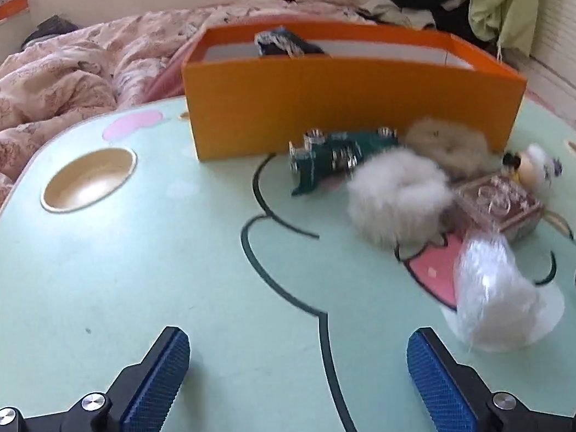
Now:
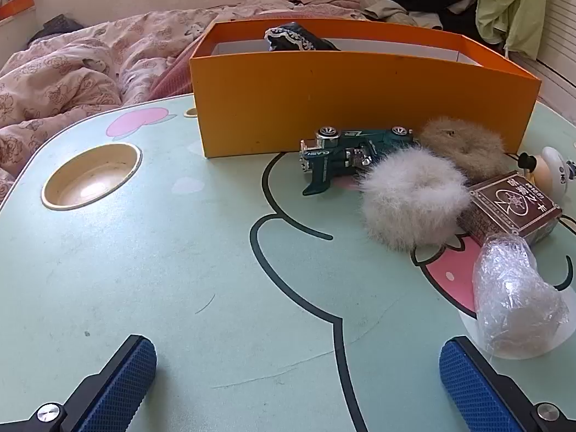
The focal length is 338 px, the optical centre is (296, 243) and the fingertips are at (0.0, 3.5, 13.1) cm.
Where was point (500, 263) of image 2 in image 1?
[478, 259]
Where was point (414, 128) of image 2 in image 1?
[399, 129]
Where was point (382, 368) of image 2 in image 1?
[365, 359]
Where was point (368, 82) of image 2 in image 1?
[355, 86]
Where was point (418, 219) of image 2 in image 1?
[400, 218]
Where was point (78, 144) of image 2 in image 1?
[75, 148]
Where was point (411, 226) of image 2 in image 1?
[393, 225]
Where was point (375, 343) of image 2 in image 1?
[359, 336]
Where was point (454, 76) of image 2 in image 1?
[439, 78]
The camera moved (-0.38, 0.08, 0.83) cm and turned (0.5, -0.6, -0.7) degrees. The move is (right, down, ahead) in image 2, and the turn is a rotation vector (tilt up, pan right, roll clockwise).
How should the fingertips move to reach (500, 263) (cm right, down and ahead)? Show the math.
Same point in image 1: (478, 259)
Lens distortion: too large to triangulate
Depth by eye: about 11.3 cm
Right of the camera: about 7.8 cm
Down from the camera: about 0.8 cm
Offset = (right, down, depth) - fingertips = (7.8, 0.8, 11.3) - (0.0, 3.5, 13.1) = (7.8, -2.7, -1.8) cm
Is that point where the fingertips would close? no
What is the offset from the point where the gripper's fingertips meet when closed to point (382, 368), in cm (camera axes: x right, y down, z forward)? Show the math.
Same point in image 1: (365, 359)
Lens distortion: too large to triangulate
Depth by eye: about 11.1 cm
Right of the camera: about 3.1 cm
Down from the camera: about 4.4 cm
Offset = (right, down, depth) - fingertips = (3.1, 4.4, 11.1) - (0.0, 3.5, 13.1) = (3.1, 0.9, -2.0) cm
Is that point where the fingertips would close? maybe
